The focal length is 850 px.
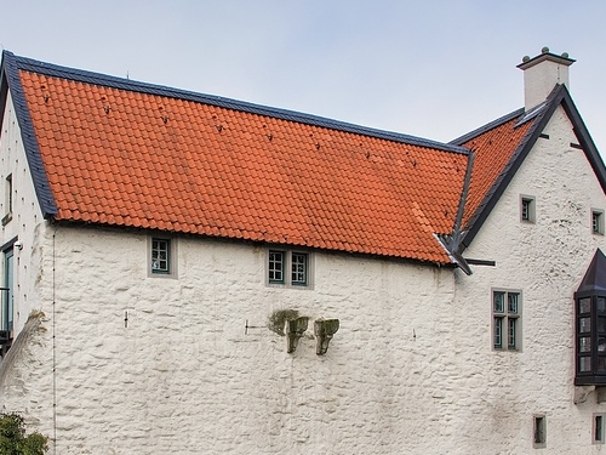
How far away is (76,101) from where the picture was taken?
1656 cm

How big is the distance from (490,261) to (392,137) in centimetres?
402

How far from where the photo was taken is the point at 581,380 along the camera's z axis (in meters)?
21.4

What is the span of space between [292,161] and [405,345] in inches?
185

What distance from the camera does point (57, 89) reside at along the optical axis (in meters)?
16.5

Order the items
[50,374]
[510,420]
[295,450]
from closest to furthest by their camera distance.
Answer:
1. [50,374]
2. [295,450]
3. [510,420]

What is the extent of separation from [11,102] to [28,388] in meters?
6.04

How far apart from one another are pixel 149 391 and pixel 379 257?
607 cm

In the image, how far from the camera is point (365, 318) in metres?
18.1

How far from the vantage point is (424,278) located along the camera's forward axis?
756 inches

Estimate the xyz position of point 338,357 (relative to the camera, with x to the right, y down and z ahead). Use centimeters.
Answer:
(74, 268, 1749)

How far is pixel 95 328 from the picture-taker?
47.6 ft

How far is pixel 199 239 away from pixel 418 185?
7.00m

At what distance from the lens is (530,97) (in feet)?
75.7

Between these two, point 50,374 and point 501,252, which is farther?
point 501,252

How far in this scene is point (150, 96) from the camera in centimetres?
1791

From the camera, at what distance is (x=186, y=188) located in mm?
16443

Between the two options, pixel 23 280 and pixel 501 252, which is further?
pixel 501 252

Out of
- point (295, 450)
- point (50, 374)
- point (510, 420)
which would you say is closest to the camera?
point (50, 374)

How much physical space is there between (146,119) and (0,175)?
330cm

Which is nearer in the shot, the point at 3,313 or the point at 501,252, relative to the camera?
the point at 3,313

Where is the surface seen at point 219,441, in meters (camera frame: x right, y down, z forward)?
(-1.55, 4.01, 15.58)

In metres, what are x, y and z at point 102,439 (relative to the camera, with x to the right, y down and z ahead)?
(-3.49, 3.69, 14.25)
